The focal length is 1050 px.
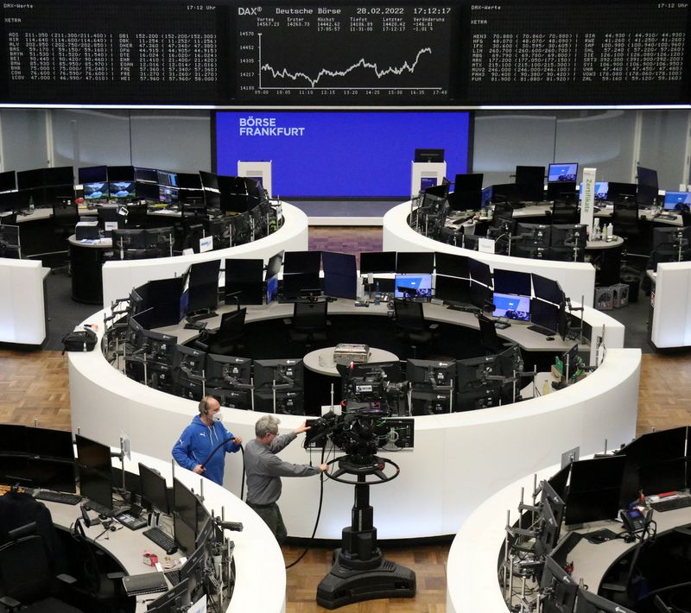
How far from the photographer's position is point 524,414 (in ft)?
25.3

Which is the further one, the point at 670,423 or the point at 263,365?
the point at 670,423

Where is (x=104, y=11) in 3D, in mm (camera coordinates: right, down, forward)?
(-3671, -4485, 15945)

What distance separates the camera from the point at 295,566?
24.2ft

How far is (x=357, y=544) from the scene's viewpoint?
7.10 metres

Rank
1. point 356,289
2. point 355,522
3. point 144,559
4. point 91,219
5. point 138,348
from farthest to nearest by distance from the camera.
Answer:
point 91,219, point 356,289, point 138,348, point 355,522, point 144,559

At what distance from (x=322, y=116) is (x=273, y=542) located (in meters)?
12.4

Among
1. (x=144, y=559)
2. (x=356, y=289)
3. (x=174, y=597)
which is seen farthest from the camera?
(x=356, y=289)

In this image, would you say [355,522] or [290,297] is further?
[290,297]

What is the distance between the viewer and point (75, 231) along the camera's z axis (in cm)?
1373

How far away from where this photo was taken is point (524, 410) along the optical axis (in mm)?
7812

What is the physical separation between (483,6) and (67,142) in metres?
7.36

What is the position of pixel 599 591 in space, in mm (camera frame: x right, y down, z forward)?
(1395, 1571, 5770)

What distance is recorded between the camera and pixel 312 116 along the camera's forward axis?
17484mm

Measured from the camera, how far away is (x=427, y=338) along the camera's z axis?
34.5 feet

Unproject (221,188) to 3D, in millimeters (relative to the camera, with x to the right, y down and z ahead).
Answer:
(-1725, -1641, 14594)

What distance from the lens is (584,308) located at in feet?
33.3

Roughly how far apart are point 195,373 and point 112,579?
229 cm

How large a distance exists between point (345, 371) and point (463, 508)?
1.36 m

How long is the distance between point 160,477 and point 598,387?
3691 mm

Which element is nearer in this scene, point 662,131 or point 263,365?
point 263,365

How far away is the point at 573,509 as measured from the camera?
20.8 ft

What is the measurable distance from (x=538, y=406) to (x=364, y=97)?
961 cm
